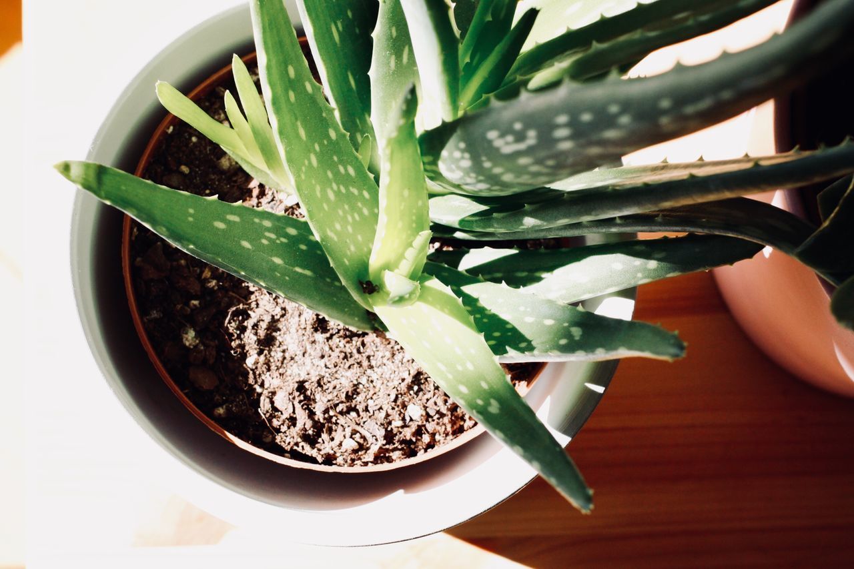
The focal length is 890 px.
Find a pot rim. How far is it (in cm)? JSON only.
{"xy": [179, 392], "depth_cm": 28.8}
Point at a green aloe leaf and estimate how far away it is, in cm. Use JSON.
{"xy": [680, 221], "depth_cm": 23.2}
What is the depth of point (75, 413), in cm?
33.6
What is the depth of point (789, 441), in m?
0.347
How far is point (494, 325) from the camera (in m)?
0.247
